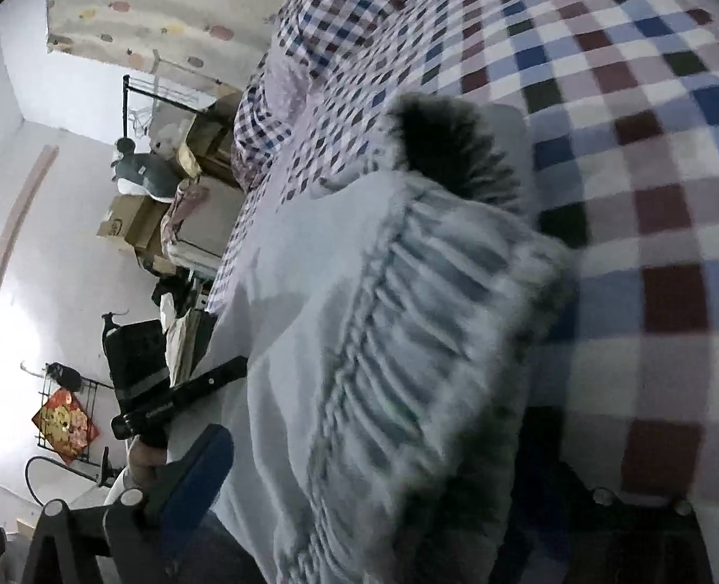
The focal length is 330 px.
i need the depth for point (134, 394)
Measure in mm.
256 millimeters.

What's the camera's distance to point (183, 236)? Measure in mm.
1305 millimeters.

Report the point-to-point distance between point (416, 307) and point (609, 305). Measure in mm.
64 millimeters.

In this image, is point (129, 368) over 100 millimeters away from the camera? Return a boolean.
True

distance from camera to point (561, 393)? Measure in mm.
85 millimeters.

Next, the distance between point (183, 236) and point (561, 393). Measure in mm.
1511 millimeters.

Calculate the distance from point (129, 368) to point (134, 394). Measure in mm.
26 millimeters.

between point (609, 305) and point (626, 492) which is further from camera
Point (609, 305).

